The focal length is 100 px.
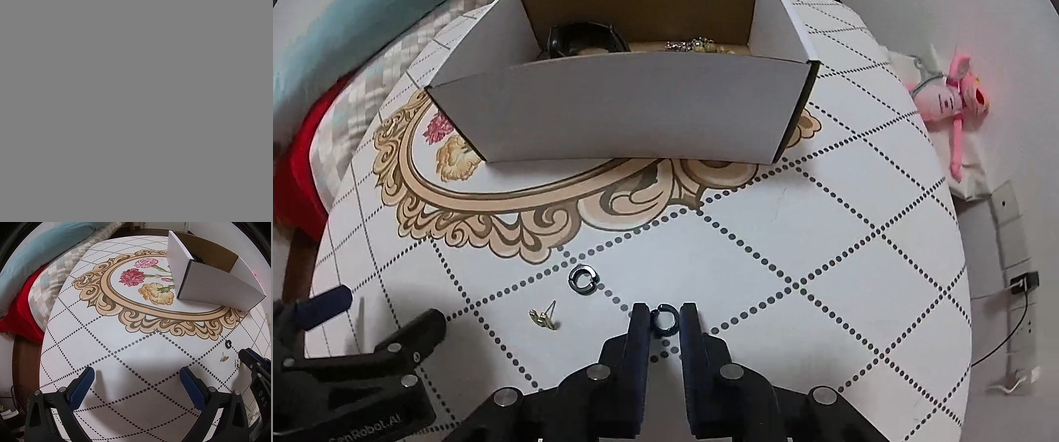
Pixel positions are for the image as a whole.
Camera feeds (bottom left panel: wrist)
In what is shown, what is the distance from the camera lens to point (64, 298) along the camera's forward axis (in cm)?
16.2

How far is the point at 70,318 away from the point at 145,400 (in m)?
0.166

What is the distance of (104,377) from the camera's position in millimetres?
118

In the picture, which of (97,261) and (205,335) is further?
(97,261)

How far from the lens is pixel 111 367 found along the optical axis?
0.394 feet

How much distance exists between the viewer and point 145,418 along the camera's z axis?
9.9cm

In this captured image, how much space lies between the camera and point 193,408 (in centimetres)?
9.5

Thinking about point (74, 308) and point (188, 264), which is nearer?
point (188, 264)

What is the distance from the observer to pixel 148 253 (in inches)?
6.91

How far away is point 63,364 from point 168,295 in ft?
0.622

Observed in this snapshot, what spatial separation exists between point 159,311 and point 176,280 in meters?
0.054

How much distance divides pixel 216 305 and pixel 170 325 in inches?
3.80

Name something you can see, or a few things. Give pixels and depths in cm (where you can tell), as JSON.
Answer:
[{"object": "hoop", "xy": [228, 343]}, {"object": "stud", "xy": [224, 358], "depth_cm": 10.7}, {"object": "box", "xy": [216, 289], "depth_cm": 9.8}]

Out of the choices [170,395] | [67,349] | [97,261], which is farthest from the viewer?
[97,261]

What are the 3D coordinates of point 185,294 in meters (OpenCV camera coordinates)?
(0.067, -0.058, 0.124)

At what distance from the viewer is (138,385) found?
0.112 m

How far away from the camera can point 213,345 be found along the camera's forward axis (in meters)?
0.114

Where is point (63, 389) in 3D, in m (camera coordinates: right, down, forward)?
(-0.060, 0.043, 0.062)
